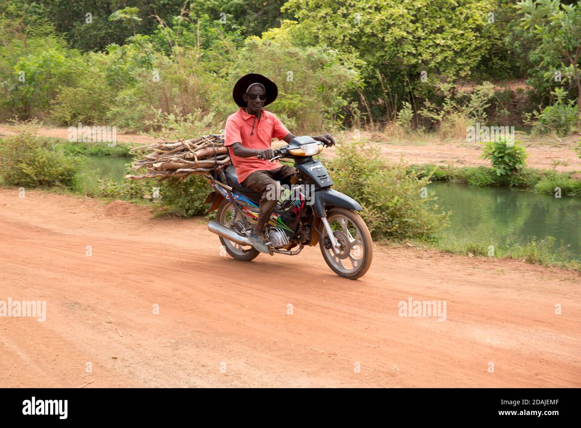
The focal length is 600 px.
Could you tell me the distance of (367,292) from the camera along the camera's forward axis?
5.79m

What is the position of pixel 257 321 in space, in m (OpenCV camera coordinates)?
(-0.27, 0.89, 4.99)

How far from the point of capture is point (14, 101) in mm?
24641

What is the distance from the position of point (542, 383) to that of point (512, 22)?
2088cm

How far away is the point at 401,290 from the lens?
5.92m

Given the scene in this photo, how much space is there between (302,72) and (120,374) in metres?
15.8

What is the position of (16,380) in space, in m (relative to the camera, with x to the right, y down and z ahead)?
(-1.74, 1.06, 3.80)

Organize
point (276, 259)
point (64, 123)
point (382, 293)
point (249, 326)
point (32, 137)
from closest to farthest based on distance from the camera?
1. point (249, 326)
2. point (382, 293)
3. point (276, 259)
4. point (32, 137)
5. point (64, 123)

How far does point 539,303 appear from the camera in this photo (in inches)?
221

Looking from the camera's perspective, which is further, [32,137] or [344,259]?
[32,137]

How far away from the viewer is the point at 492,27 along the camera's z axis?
22625 millimetres

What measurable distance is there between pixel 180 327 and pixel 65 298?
4.26ft

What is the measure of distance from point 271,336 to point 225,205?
2907mm

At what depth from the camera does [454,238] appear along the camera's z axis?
897cm

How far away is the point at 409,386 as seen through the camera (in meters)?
3.82

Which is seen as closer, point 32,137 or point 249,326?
point 249,326

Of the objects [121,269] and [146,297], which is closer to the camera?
[146,297]

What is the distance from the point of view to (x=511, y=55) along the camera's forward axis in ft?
77.3

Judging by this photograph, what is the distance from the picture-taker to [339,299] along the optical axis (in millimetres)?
5559

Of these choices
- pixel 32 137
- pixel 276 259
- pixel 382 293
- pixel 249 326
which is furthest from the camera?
pixel 32 137

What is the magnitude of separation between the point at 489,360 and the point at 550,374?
400 mm

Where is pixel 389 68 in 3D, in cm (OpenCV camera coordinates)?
(388, -573, 2362)

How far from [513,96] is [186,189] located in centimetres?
1808
